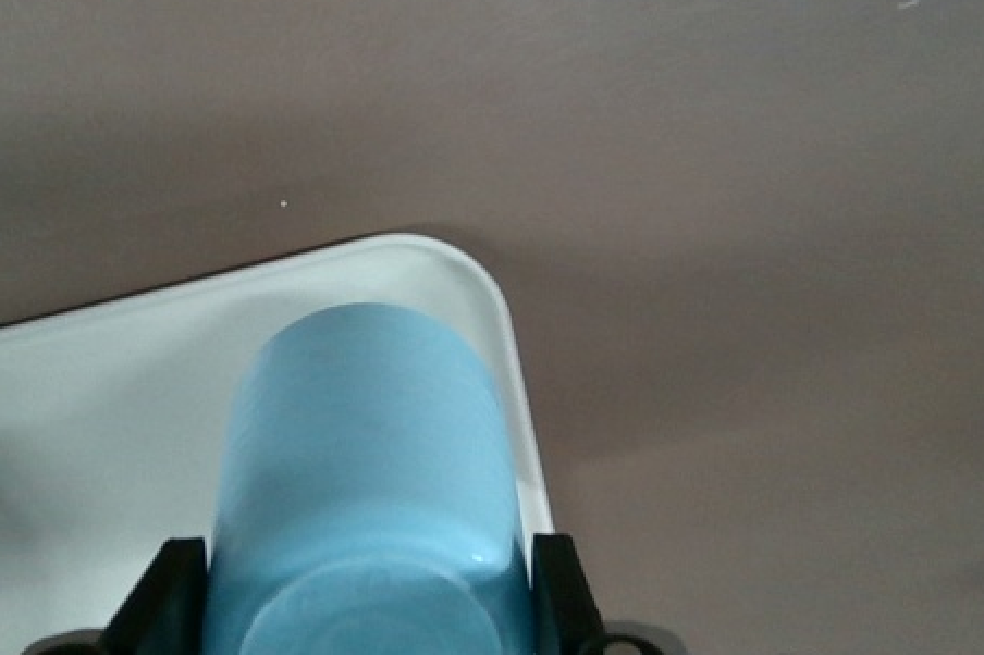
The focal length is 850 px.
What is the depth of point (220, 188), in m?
0.254
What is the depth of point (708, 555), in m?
0.306
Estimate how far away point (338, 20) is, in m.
0.246
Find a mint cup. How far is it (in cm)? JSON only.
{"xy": [369, 603], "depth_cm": 13.3}
